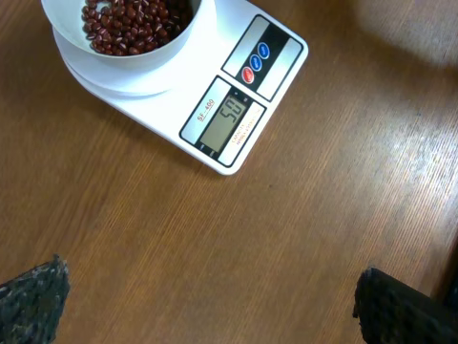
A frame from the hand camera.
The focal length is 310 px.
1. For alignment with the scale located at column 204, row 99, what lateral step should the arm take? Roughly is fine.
1cm left.
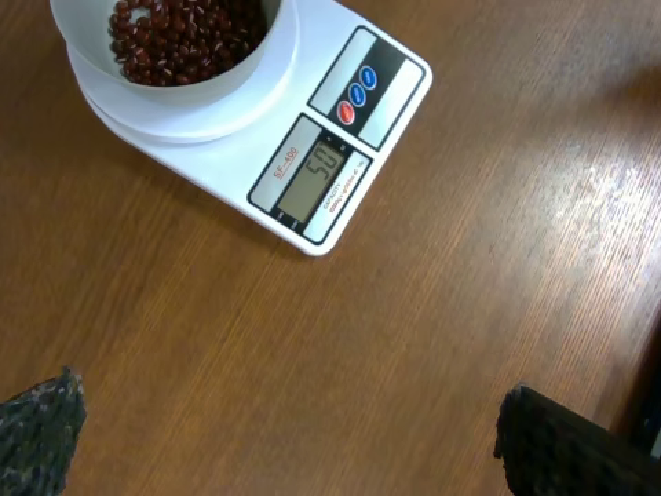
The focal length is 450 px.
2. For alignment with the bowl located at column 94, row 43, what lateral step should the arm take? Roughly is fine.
12cm left.
